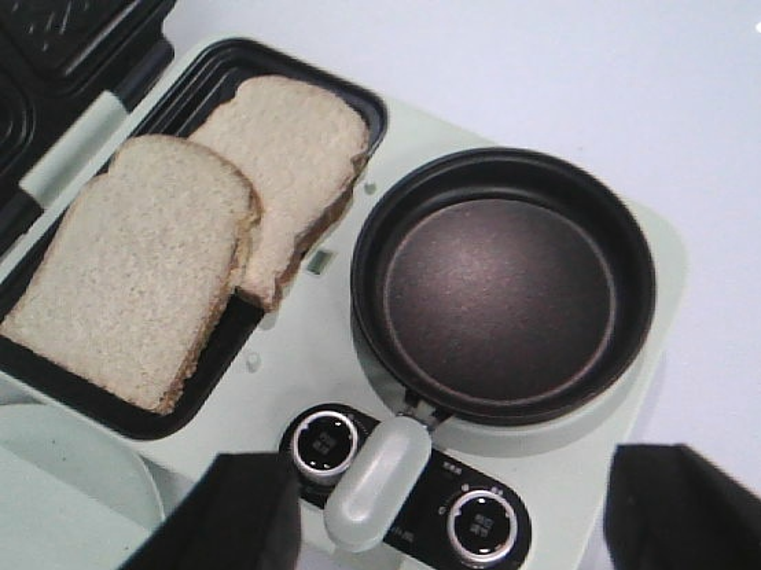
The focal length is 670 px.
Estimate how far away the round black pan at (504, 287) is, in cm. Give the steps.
Real size ≈ 15.9 cm
Opposite edges: (401, 181), (606, 387)
Size in pixels = √((606 - 401)² + (387 - 181)²) = 291 px
Depth = focal length · real size / size in pixels = 670 · 15.9 / 291 = 36.6 cm
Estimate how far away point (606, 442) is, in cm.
34.6
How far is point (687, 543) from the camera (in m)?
0.087
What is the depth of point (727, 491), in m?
0.093
